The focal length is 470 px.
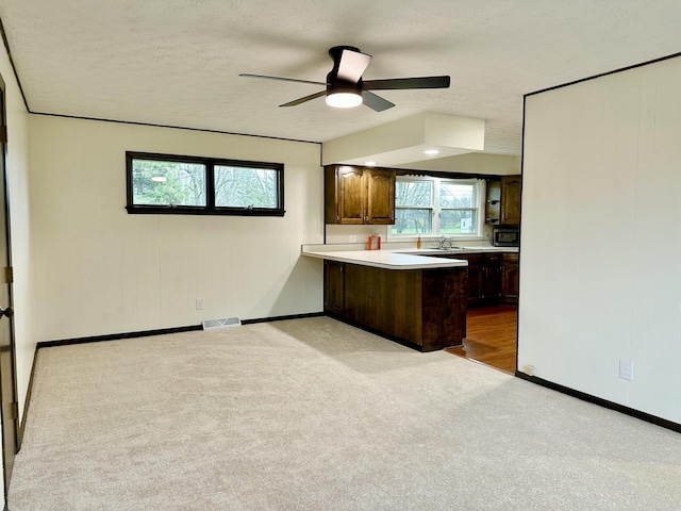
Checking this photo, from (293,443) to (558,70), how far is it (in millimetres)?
2912

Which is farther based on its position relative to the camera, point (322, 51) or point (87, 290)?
point (87, 290)

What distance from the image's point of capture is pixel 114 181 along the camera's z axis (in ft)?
15.9

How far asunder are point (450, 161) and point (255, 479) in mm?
5817

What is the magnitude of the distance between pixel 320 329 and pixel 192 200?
2.09m

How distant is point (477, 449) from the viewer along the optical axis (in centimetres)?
258

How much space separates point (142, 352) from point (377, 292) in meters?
2.44

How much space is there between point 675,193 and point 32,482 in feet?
12.6

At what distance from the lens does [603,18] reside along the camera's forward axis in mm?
2309

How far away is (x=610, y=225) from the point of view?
3135 millimetres

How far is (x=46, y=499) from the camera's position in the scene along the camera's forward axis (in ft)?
6.93

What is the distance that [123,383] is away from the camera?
363cm

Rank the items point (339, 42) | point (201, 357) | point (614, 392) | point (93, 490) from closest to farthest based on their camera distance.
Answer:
point (93, 490) → point (339, 42) → point (614, 392) → point (201, 357)

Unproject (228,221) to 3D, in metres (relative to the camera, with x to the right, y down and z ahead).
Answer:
(-1.33, -0.40, 5.50)

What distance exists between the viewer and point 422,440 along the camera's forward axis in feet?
8.84

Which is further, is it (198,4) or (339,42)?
(339,42)

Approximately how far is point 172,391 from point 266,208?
9.29ft

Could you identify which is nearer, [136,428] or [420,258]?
[136,428]

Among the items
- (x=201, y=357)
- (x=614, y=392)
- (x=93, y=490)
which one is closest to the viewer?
(x=93, y=490)

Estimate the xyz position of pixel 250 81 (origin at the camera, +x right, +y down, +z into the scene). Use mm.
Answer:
(-660, -1276, 3414)

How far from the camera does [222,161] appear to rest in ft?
17.8

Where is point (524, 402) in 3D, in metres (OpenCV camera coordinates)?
(1.29, 1.03, 3.27)

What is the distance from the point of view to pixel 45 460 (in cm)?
246
